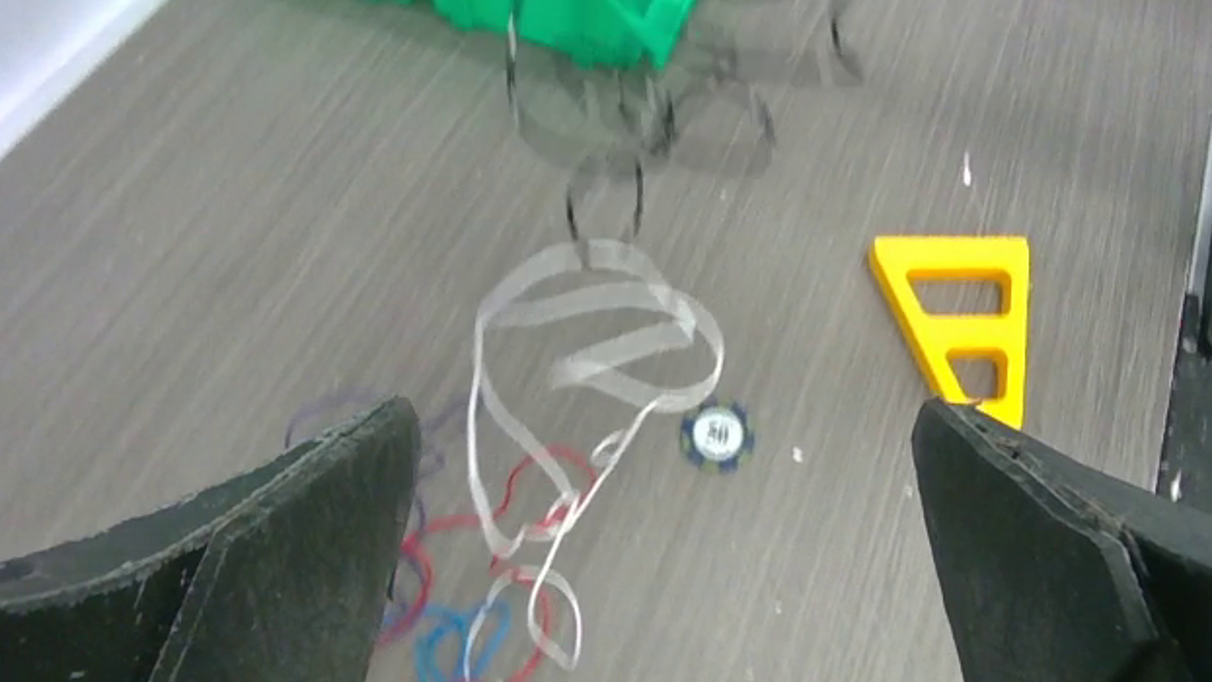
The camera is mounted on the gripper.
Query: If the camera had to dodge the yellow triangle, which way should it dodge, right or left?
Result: left
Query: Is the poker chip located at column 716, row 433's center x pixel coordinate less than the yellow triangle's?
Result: yes
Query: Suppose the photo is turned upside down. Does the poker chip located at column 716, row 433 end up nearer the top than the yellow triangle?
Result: yes
